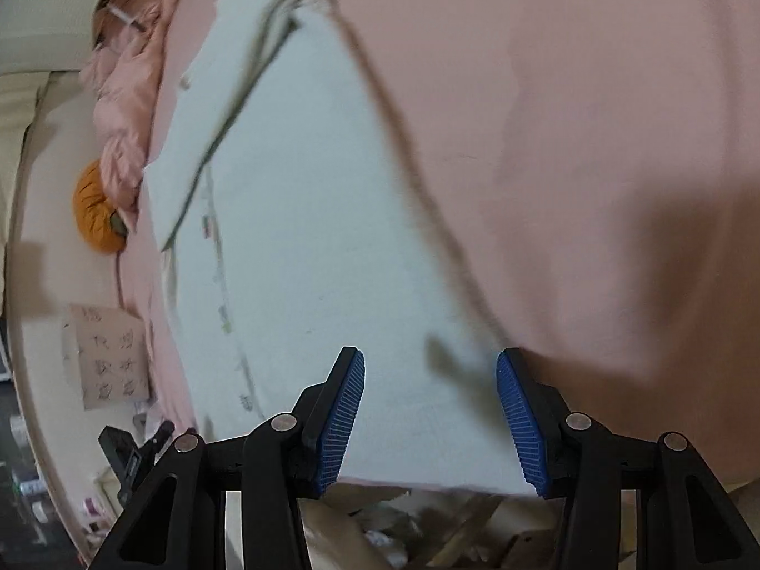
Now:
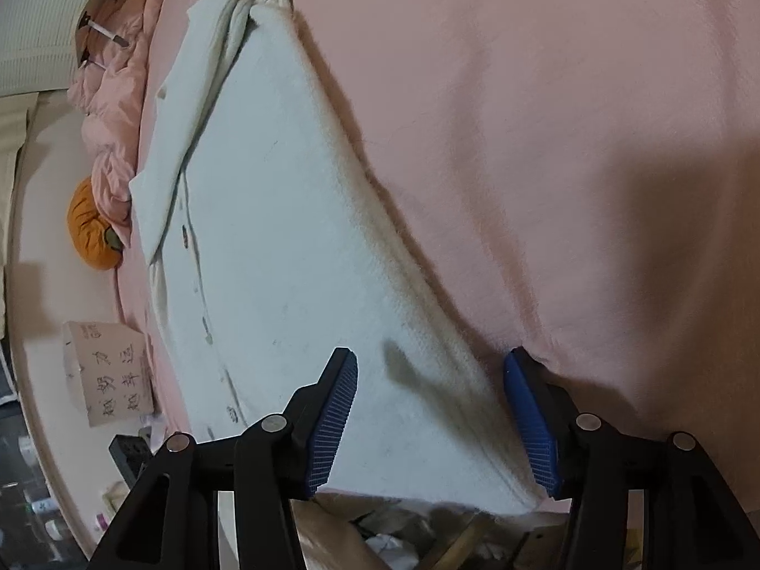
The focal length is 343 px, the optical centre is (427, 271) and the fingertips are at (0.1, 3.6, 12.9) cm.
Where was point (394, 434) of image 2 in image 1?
[423, 422]
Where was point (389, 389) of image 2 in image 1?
[423, 378]
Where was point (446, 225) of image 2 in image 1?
[487, 233]
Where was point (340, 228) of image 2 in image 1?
[388, 230]
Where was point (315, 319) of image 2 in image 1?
[349, 311]
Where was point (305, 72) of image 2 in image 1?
[357, 80]
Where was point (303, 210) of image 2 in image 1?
[349, 211]
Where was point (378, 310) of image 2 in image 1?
[423, 304]
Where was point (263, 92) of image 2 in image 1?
[306, 94]
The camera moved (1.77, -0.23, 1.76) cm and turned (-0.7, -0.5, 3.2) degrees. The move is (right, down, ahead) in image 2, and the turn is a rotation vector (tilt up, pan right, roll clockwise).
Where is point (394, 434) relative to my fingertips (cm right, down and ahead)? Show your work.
In image 1: (423, 422)
Lens distortion: too large to triangulate
Estimated depth: about 14.0 cm
Right of the camera: about -1.5 cm
Down from the camera: about 7.3 cm
Offset = (right, down, depth) - fingertips = (-1.5, 7.3, 14.0) - (0.1, 3.6, 12.9) = (-1.6, 3.7, 1.1) cm
Is that point where the fingertips would close? no
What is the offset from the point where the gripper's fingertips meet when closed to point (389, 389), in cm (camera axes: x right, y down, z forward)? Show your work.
In image 1: (423, 378)
Lens distortion: small
Corrected for the turn = (423, 378) rotated by (0.7, 0.5, -3.2) degrees = (432, 373)
Disparity in x = 432 - 389 = 43 px
Pixels from centre = 432 - 427 = 5 px
Depth = (focal length * move right - pixels from centre * move ahead) / disparity = (343 * 1.77 - 5 * 1.76) / 43 = (607.11 - 8.8) / 43 = 598.31 / 43 = 13.9 cm
Right of the camera: about -1.6 cm
Down from the camera: about 5.0 cm
Offset = (right, down, depth) - fingertips = (-1.6, 5.0, 13.9) - (0.1, 3.6, 12.9) = (-1.7, 1.4, 1.0) cm
Is that point where the fingertips would close? maybe
